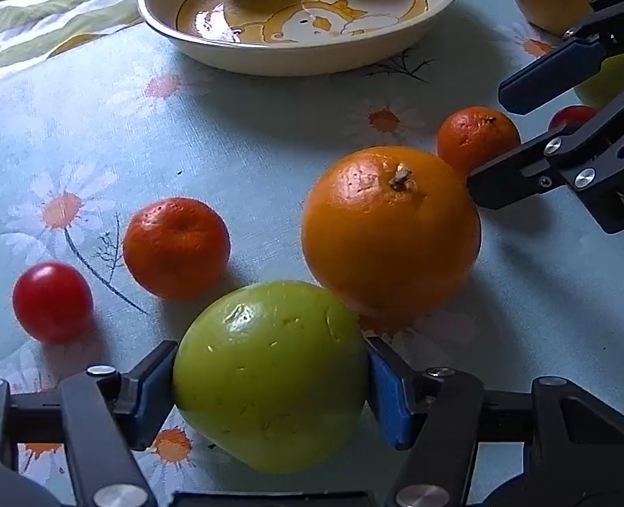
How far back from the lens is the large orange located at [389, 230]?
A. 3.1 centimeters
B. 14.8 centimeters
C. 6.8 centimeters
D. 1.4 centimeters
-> B. 14.8 centimeters
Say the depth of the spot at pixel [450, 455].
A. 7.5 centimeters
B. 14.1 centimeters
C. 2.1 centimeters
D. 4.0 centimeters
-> A. 7.5 centimeters
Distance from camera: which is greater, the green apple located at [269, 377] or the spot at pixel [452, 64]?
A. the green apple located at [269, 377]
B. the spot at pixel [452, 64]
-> B. the spot at pixel [452, 64]
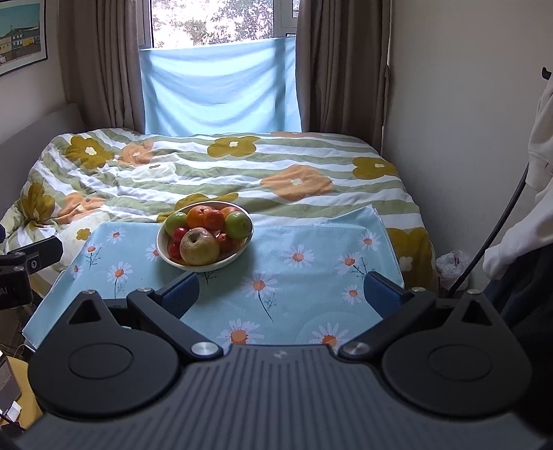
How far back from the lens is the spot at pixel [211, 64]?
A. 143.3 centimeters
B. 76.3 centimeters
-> A. 143.3 centimeters
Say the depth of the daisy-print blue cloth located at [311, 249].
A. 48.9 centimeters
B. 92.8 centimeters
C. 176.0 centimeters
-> A. 48.9 centimeters
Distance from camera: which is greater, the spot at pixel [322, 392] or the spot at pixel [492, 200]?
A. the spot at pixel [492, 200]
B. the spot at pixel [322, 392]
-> A. the spot at pixel [492, 200]
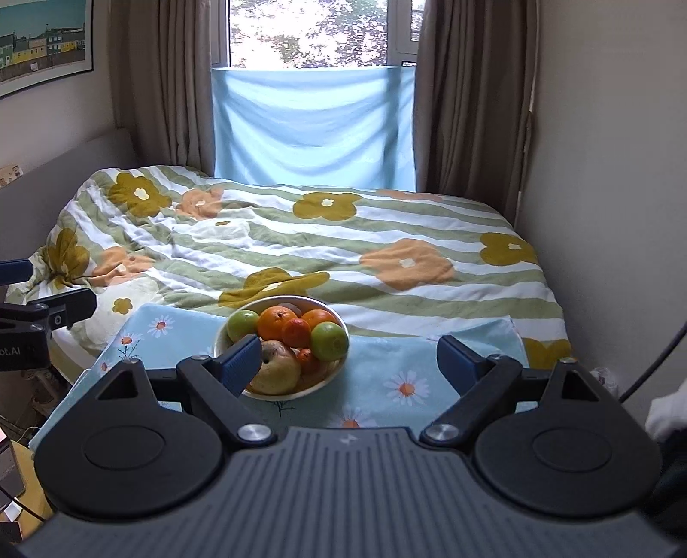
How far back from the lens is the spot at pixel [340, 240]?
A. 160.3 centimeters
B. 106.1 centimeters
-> B. 106.1 centimeters
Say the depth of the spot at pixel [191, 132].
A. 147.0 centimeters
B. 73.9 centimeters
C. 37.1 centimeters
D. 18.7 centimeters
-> A. 147.0 centimeters
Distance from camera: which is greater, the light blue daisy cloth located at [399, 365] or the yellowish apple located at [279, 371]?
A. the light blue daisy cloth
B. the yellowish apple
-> A. the light blue daisy cloth
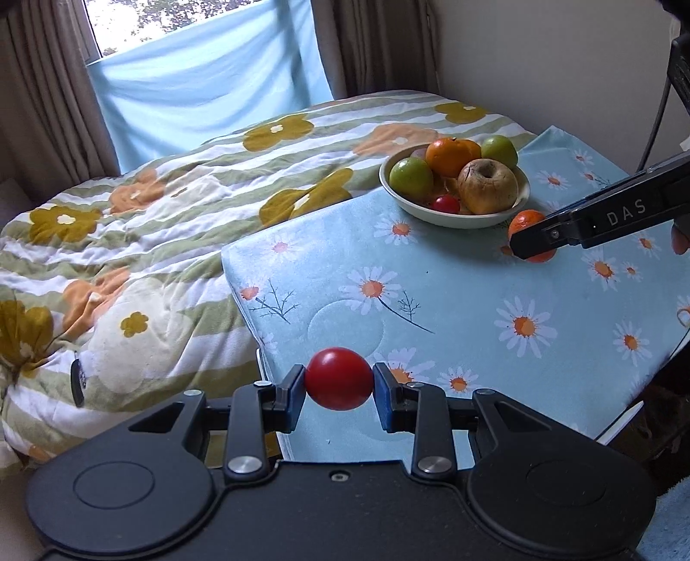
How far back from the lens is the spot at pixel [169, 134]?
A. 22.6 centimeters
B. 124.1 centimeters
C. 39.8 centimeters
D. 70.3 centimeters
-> B. 124.1 centimeters
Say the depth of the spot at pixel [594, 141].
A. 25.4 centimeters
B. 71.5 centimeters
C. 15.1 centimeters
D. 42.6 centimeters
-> B. 71.5 centimeters
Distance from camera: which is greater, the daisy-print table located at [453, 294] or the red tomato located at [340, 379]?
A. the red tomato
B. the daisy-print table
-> B. the daisy-print table
